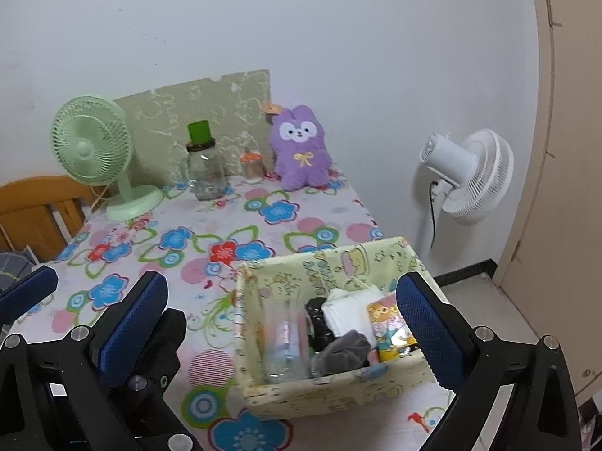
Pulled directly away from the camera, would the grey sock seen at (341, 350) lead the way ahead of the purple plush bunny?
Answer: no
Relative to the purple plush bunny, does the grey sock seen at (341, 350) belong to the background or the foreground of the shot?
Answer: the foreground
